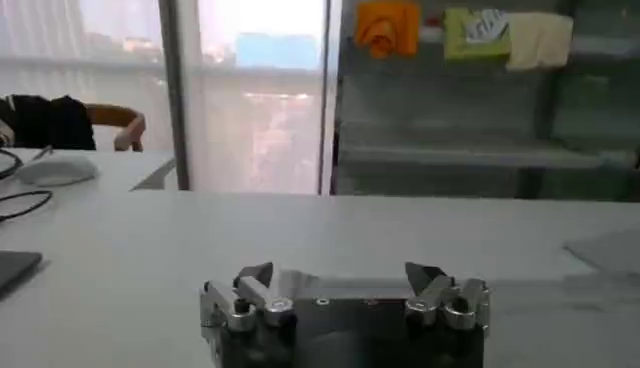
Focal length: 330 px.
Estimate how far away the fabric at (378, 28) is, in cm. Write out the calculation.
Actual size ≈ 17.6 cm
Edges: (357, 27), (418, 32)
Size in pixels = sqrt((418 - 357)^2 + (32 - 27)^2) = 61 px
Depth = focal length * actual size / size in pixels = 330 * 17.6 / 61 = 95.2 cm
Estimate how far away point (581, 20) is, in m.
1.227
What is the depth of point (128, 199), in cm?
47.0
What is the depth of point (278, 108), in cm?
155.7
